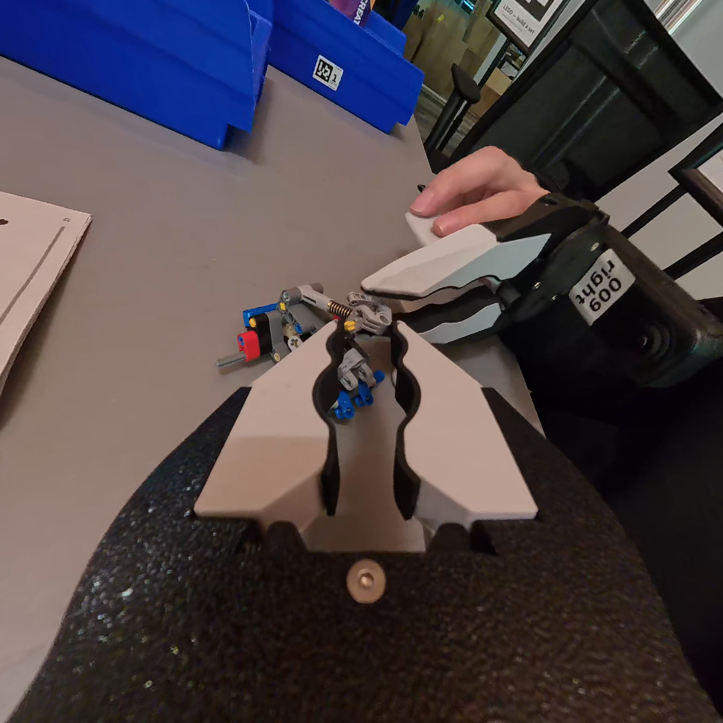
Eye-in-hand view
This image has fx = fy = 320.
The depth at the spot at <336, 46> is 0.471m.
Between the spot at <158, 157> and the spot at <327, 470>, the one more in the foreground is the spot at <327, 470>.
The z-distance from the camera to the spot at <44, 35> is 0.211m.
The distance between the lens and the spot at <385, 230> is 0.338m.
